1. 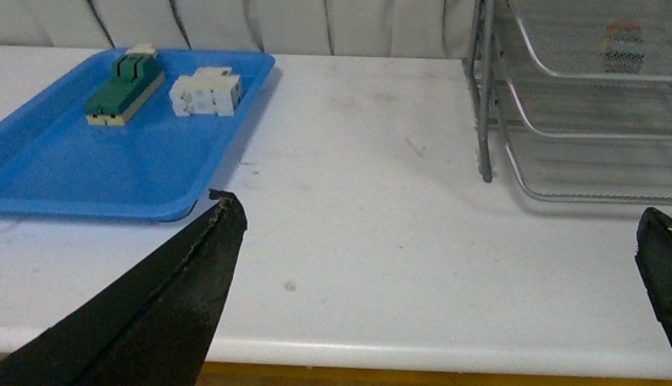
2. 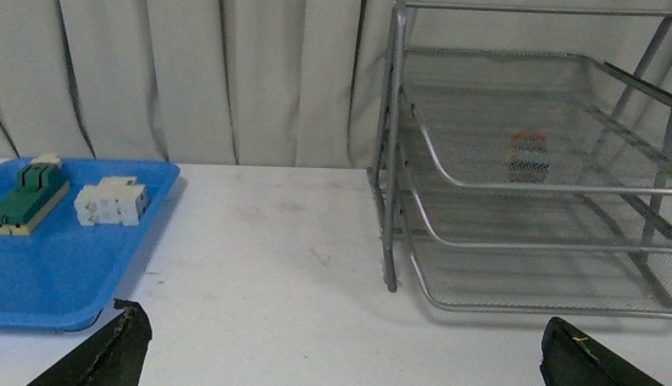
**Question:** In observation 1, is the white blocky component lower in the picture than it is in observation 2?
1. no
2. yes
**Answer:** 1

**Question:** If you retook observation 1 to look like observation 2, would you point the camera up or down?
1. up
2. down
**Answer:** 1

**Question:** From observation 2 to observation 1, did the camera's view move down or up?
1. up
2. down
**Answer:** 2

